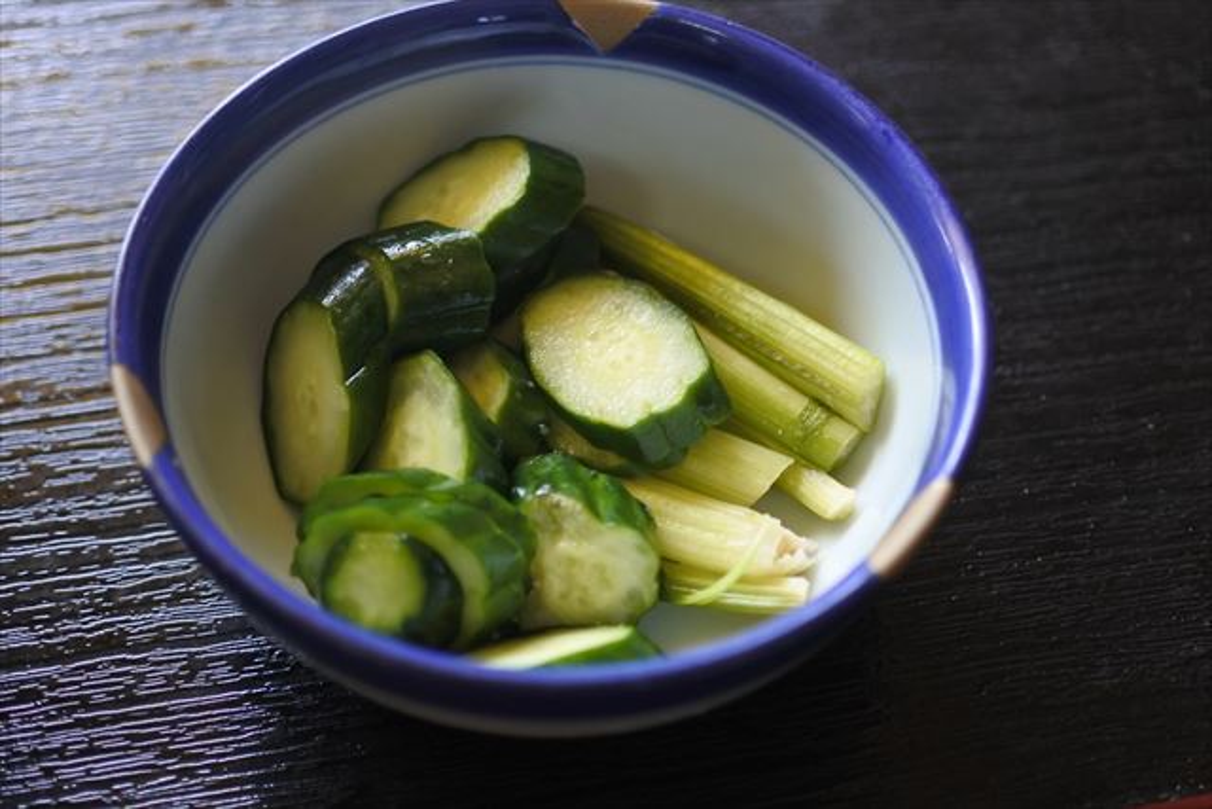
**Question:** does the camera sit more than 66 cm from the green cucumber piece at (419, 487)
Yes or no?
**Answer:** no

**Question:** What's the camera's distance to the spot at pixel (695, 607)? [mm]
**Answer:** 344 mm

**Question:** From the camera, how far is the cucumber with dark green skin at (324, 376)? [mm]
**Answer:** 342 mm

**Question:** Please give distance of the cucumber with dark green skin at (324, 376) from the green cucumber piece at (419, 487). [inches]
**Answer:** 1.3 in

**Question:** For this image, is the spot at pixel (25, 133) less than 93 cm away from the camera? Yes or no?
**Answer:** yes

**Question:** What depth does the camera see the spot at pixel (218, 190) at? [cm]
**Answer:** 34.2 cm

